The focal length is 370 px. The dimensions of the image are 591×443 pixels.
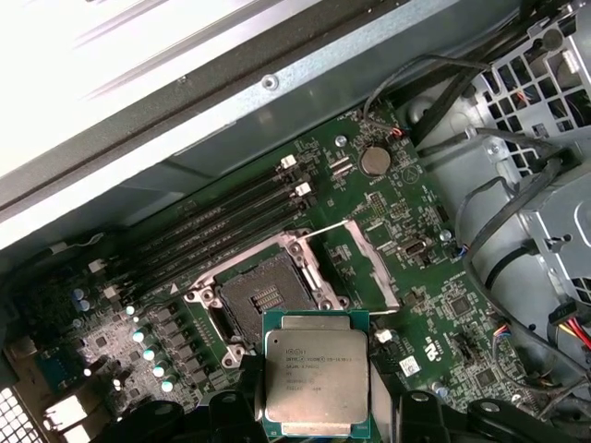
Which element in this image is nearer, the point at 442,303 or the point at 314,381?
the point at 314,381

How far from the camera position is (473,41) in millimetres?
242

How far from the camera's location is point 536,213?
180 millimetres

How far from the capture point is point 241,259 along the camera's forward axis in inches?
10.24

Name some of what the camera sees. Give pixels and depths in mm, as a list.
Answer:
- green board [434, 278]: 264 mm
- cpu cover [376, 264]: 246 mm

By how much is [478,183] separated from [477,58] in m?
0.09

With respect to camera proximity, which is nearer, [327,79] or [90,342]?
[327,79]

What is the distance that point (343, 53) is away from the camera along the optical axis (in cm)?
10.9

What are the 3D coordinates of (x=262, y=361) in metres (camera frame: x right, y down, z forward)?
(-0.013, 0.053, 0.144)

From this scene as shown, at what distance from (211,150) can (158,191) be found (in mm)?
71

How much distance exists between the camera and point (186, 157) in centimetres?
16.2

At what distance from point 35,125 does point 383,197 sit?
0.870ft

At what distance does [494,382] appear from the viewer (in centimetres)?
27.0

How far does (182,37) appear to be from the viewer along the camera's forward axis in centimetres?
27.1

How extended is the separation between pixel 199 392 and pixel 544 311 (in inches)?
10.54

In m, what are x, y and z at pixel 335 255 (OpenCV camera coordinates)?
(0.029, 0.021, 0.262)

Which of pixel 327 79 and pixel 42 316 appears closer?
pixel 327 79

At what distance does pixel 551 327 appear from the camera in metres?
0.25
